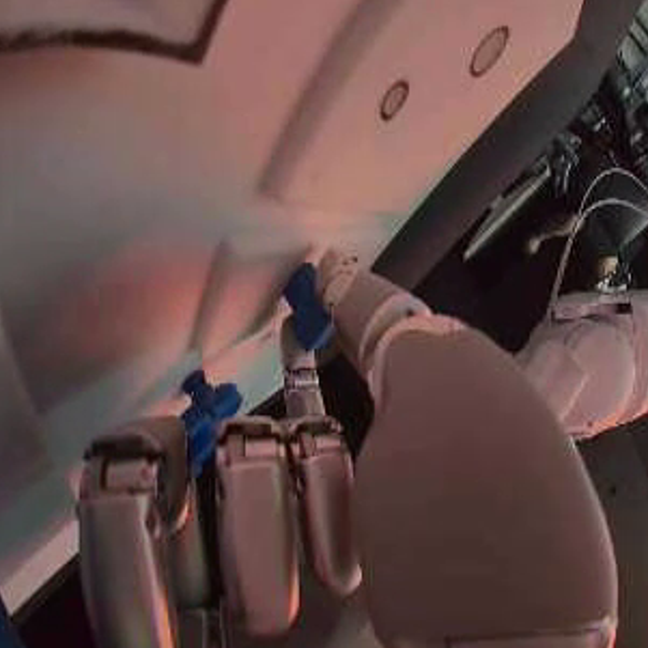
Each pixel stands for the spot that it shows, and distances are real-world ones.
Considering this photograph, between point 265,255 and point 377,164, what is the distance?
0.055 m

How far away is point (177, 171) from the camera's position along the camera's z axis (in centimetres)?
6.4

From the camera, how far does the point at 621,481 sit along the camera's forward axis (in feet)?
3.987

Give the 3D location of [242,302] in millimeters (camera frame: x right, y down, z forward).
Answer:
(-34, -8, 121)

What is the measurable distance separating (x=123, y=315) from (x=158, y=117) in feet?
0.163

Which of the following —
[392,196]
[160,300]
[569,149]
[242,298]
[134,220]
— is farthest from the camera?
[569,149]

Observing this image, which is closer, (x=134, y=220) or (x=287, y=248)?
(x=134, y=220)

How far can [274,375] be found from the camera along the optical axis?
283mm

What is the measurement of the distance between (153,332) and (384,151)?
0.103m

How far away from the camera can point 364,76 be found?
0.237ft

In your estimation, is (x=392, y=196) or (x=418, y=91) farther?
(x=392, y=196)

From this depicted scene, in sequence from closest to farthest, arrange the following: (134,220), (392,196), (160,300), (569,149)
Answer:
(134,220) → (160,300) → (392,196) → (569,149)

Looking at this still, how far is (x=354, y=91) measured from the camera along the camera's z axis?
7.5 centimetres

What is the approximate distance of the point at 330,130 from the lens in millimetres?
82

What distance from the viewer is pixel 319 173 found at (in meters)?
0.095

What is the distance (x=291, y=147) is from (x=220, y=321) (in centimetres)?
6.2

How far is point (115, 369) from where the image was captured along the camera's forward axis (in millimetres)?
90

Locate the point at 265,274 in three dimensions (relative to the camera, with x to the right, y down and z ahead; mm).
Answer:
(-24, -17, 121)

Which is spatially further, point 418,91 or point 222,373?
point 222,373

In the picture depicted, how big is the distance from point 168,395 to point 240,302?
0.061 metres

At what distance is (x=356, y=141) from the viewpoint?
0.094 m

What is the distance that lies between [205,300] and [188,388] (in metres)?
0.055

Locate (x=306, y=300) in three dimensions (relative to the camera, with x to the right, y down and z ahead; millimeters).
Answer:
(-8, -9, 133)
